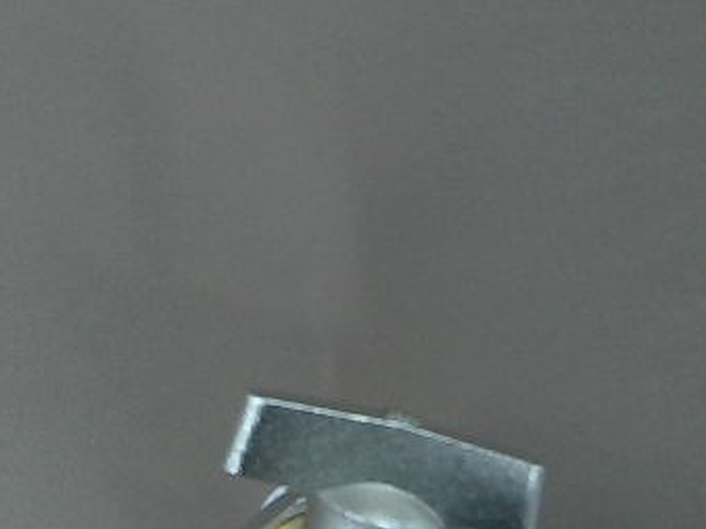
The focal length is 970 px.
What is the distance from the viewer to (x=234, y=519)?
0.704ft

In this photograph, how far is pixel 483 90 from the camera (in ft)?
0.680

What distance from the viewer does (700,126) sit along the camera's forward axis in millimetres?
211

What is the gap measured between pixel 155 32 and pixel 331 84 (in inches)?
1.53

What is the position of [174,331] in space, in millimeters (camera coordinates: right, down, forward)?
(-38, 14, 209)

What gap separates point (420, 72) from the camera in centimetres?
20.6

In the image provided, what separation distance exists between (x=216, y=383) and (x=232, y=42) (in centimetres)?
7.3

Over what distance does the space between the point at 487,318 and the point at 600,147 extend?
0.044 m

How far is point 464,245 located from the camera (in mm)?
211

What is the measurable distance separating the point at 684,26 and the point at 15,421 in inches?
6.58

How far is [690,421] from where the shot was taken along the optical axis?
21.8cm

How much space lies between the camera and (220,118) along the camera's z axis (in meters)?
0.204

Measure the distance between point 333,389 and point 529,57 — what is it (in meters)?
0.083

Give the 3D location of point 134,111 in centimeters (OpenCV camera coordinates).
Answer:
(-4.6, -3.2, 20.3)

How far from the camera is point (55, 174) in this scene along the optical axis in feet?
0.668

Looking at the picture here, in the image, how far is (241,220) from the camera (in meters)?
0.207

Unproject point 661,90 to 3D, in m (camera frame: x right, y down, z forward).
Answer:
(0.067, -0.038, 0.210)

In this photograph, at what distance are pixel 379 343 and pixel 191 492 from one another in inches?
2.03
